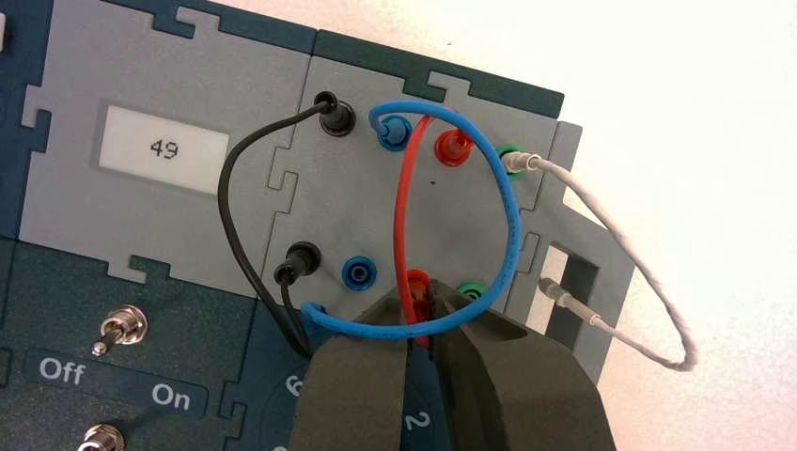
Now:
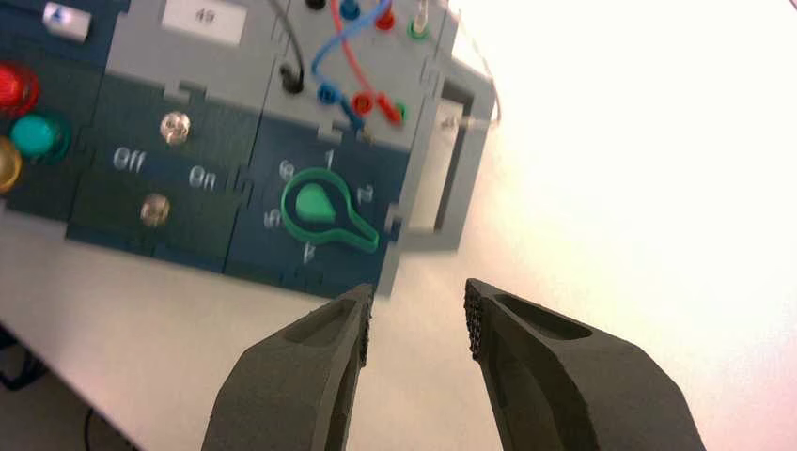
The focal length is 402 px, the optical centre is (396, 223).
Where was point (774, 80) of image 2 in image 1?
out of view
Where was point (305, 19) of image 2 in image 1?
[322, 152]
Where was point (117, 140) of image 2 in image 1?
[40, 348]
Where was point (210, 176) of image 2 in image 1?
[182, 398]
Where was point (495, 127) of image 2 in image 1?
hidden
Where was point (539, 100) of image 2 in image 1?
[665, 205]
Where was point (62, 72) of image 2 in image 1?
out of view
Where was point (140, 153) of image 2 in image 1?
[76, 367]
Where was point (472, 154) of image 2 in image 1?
[590, 361]
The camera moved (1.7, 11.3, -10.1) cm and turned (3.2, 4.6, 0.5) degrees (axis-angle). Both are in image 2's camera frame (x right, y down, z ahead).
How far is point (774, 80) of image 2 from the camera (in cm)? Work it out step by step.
In image 1: out of view, so can't triangulate
Depth by eye ≈ 37.9 cm
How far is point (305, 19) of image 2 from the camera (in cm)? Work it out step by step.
In image 1: (322, 152)
Lens distortion: small
With the camera's turn undone = (322, 152) rotated by (-3.2, -4.6, -0.5) degrees = (288, 175)
Parallax in y = 175 - 19 = 156 px
Pixels from centre = 175 - 223 = -48 px
Depth = (focal length * move down - pixels from centre * move ahead) / parallax = (402 * 11.3 - (-48) * (-10.1)) / 156 = (4542.6 - 484.8) / 156 = 4057.8 / 156 = 26.0 cm
